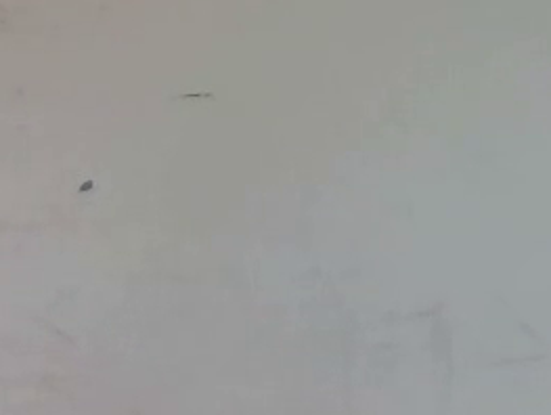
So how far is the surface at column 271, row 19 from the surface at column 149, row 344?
Around 135 millimeters.
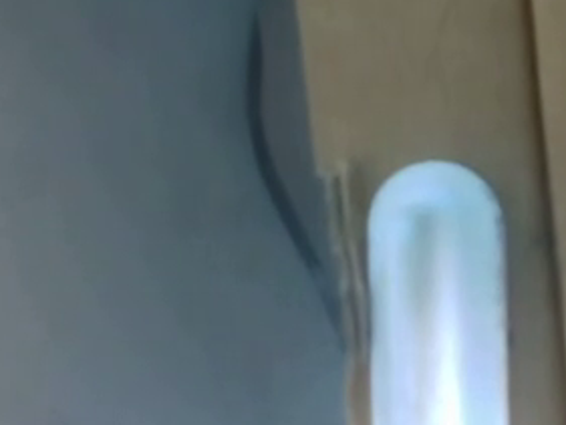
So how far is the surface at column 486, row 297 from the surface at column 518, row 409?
Around 13 millimeters.
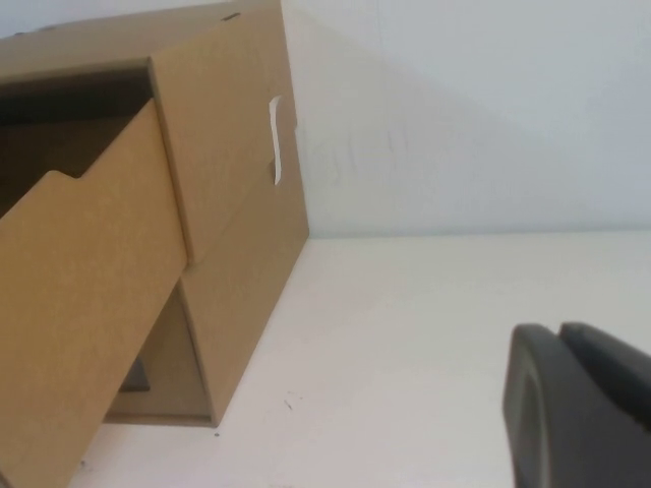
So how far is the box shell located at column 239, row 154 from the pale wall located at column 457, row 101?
Around 268 millimeters.
